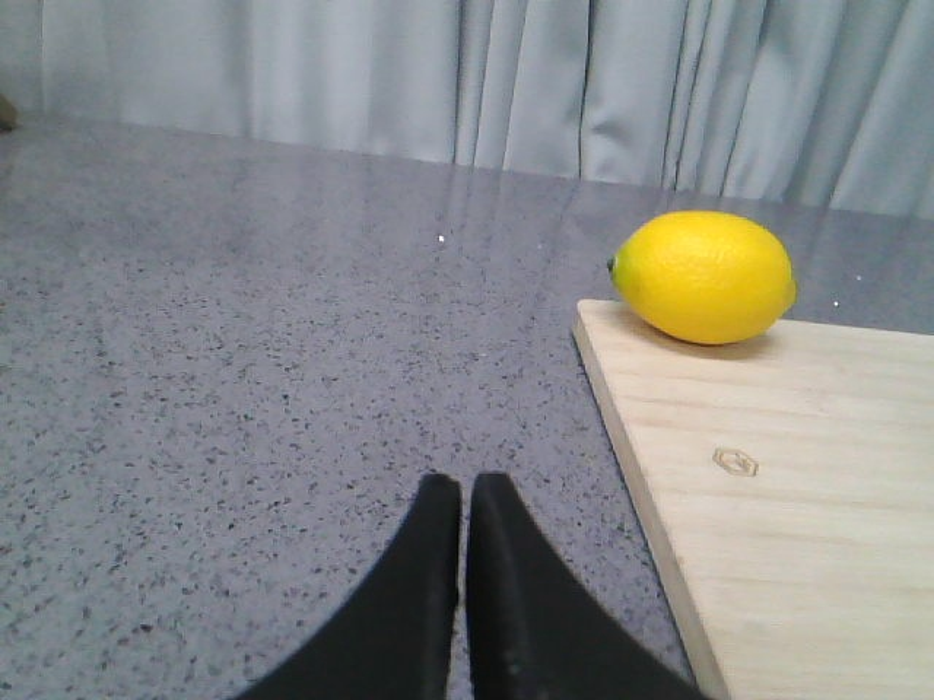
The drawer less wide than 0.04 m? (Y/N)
not in frame
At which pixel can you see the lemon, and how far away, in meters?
(704, 274), 0.333 m
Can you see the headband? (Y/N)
N
